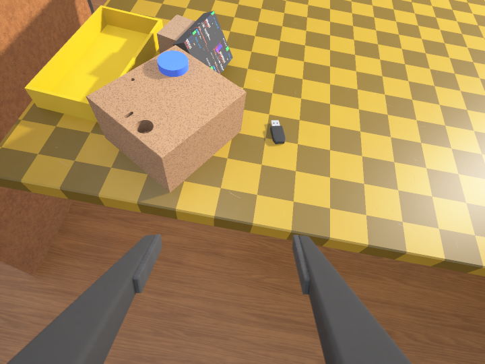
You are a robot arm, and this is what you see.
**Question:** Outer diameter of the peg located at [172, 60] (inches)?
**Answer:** 1.5

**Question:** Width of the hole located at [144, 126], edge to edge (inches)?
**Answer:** 0.8

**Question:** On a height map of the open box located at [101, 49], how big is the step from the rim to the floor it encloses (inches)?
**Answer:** 1.2

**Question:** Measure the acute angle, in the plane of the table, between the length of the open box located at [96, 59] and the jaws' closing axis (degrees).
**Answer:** 77

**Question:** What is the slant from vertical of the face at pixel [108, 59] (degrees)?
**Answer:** 90

